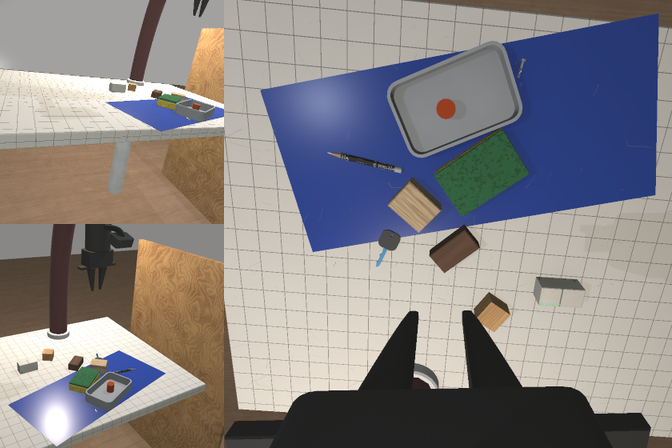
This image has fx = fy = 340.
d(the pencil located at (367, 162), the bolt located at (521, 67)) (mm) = 220
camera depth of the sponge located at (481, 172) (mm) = 417
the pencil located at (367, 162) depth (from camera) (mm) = 434
